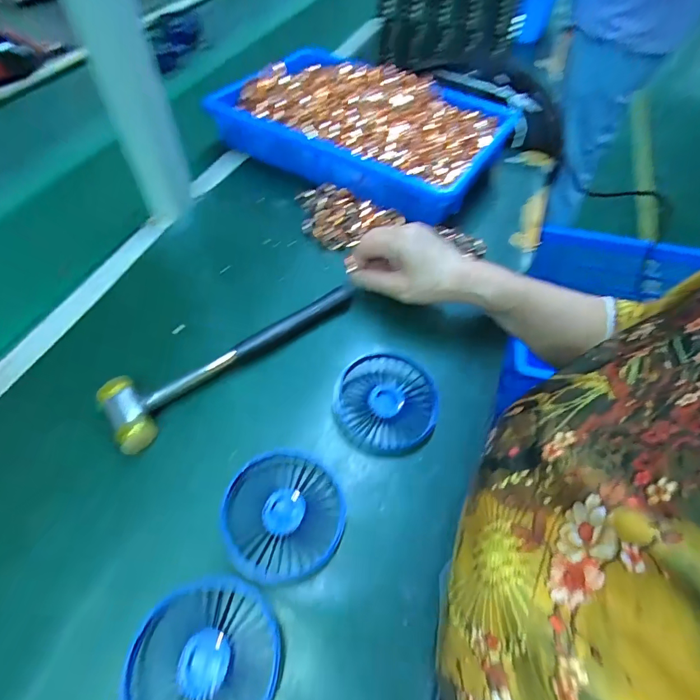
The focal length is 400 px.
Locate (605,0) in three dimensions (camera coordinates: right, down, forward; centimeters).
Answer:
(54.8, -75.3, 87.1)

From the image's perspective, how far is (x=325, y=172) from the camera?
19.43 inches

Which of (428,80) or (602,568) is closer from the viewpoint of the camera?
(602,568)

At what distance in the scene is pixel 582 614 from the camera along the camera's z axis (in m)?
0.173

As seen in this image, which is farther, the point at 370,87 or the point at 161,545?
the point at 370,87

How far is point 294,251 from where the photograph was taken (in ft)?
1.532

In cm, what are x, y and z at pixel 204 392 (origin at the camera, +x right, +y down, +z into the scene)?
(-12.7, 3.7, 34.5)

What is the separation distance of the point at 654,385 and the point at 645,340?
4.6cm

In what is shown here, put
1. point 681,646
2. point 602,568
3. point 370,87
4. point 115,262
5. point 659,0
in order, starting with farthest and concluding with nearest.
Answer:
point 659,0
point 370,87
point 115,262
point 602,568
point 681,646

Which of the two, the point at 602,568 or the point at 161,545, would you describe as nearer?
the point at 602,568

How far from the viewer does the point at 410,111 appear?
20.75 inches

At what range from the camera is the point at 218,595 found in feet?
0.865

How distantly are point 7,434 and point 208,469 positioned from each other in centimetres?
16.5

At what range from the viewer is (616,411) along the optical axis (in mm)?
221

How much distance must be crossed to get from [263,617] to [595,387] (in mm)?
255

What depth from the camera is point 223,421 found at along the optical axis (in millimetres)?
341

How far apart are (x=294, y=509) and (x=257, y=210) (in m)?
0.359

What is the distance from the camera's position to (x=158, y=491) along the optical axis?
306mm

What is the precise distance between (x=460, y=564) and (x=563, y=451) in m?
0.091

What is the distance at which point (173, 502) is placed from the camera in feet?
0.984

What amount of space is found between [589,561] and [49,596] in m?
0.335

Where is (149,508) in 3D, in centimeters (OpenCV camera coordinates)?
(-15.1, 11.9, 29.8)

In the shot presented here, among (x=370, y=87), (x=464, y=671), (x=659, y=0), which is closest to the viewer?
(x=464, y=671)
